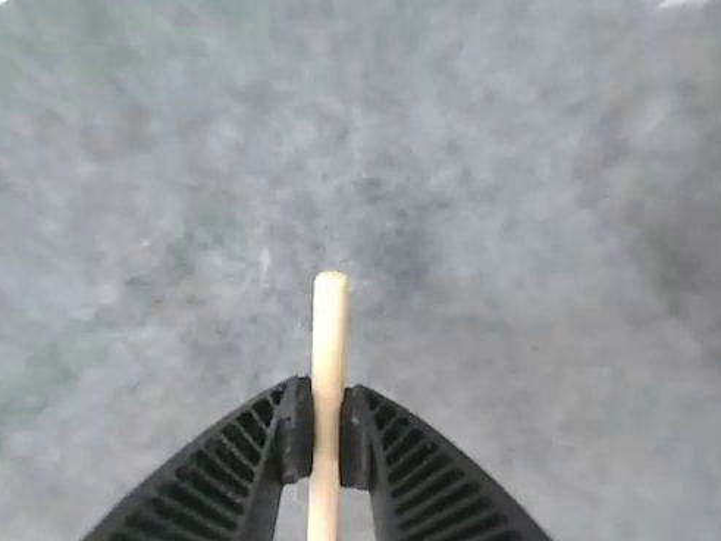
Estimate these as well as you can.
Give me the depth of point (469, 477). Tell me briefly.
The depth of point (469, 477) is 9.9 cm.

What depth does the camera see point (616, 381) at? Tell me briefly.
Point (616, 381) appears at a camera distance of 15.1 cm.

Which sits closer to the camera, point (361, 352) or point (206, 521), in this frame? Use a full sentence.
Checking point (361, 352) against point (206, 521), the one with less depth is point (206, 521).

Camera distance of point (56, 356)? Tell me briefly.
The scene depth at point (56, 356) is 14.2 cm.

